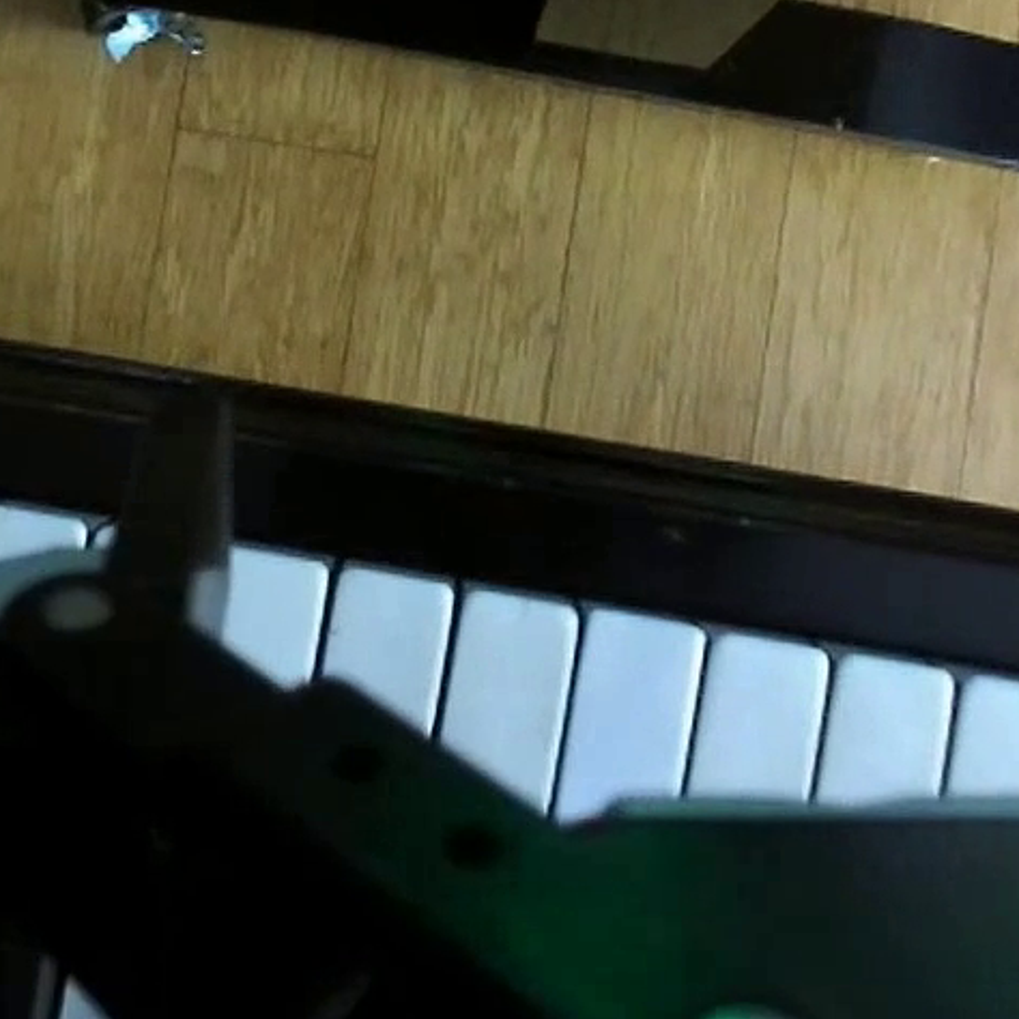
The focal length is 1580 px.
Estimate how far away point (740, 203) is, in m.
1.029
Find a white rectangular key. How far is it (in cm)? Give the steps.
Position in the image: (639, 652)
Edge pixels: (570, 712), (691, 731)
Size in pixels = √((691 − 570)² + (731 − 712)²) = 122 px
True size ≈ 2.3 cm
Distance = focal length × true size / size in pixels = 1580 × 2.3 / 122 = 29.8 cm
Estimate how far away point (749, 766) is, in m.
0.293
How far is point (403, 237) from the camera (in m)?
1.036
